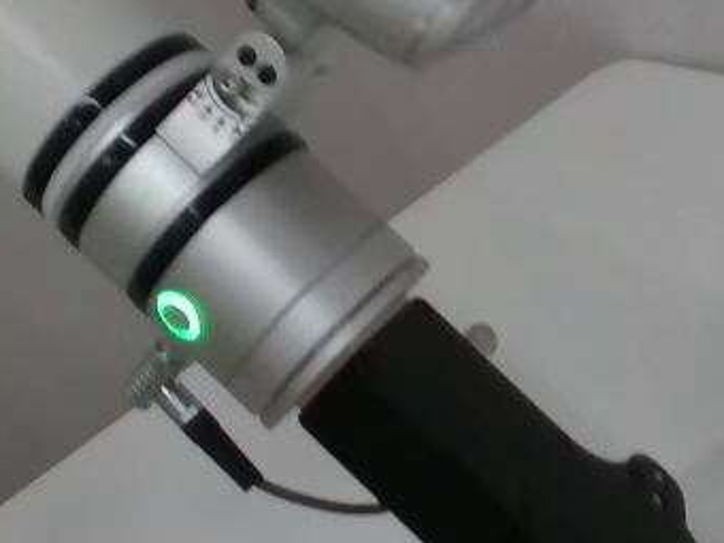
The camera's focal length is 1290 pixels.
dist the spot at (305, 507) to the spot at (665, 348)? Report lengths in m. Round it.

About 0.20 m apart.

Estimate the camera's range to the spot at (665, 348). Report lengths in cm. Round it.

Roughly 61 cm.

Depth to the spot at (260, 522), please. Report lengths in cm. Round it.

67 cm or so.

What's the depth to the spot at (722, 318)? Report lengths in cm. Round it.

Roughly 61 cm from the viewpoint.

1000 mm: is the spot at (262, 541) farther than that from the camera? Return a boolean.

False

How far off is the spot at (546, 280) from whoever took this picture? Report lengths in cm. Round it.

Roughly 71 cm.

